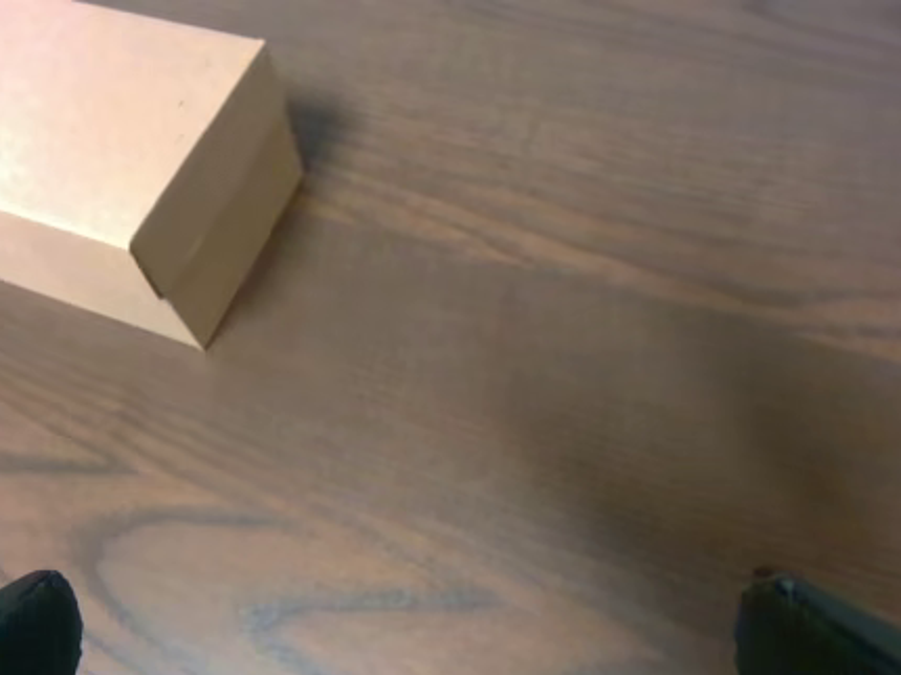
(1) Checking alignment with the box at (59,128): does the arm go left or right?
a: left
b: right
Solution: a
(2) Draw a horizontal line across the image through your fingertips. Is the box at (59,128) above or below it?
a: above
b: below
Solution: a
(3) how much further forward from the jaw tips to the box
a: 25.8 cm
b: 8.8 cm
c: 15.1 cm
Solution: a
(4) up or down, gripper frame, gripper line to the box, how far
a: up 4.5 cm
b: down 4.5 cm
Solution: a
